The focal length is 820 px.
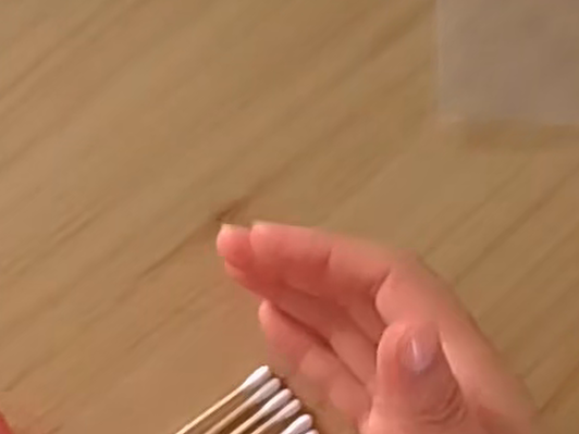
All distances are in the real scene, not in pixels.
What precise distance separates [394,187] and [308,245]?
6.9 centimetres

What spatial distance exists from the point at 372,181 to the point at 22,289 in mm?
125

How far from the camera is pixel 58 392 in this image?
266mm

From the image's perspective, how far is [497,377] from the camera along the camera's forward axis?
218mm

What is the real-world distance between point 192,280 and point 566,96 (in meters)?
0.151

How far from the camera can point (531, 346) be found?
0.936 ft

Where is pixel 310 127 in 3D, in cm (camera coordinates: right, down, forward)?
(0.8, -3.1, 29.4)

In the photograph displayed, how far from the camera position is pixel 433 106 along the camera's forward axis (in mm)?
297

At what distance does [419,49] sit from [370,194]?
2.18 inches

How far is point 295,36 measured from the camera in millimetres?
299

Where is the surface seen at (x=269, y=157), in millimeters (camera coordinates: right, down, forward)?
(-7, -20, 290)

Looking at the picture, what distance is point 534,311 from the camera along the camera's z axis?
0.289 metres

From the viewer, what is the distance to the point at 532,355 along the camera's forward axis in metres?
0.284

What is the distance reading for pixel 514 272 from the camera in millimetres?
291

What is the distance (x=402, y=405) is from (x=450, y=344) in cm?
3.2

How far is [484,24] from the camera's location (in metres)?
0.302

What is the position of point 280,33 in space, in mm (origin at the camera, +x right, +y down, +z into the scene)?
(-3, -64, 299)

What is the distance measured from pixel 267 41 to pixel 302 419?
13.3cm
